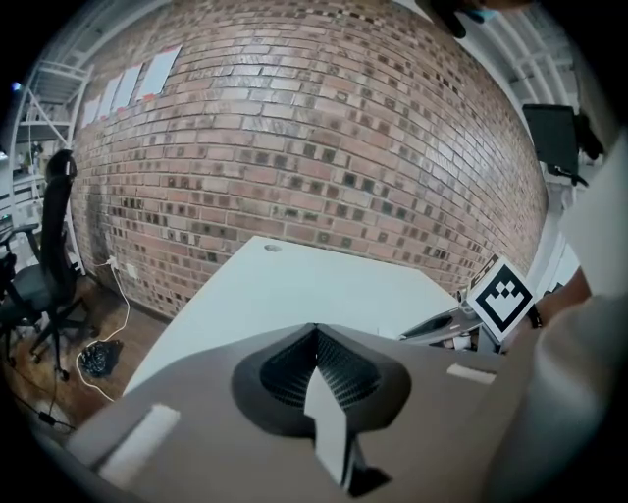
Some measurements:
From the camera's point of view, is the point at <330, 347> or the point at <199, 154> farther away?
the point at <199, 154>

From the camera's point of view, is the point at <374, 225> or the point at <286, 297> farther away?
the point at <374, 225>

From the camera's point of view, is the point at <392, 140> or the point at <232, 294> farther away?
the point at <392, 140>

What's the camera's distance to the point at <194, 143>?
approximately 405 millimetres

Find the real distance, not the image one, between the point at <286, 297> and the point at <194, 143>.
approximately 659 millimetres

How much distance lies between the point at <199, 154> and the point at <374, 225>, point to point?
approximately 752 millimetres

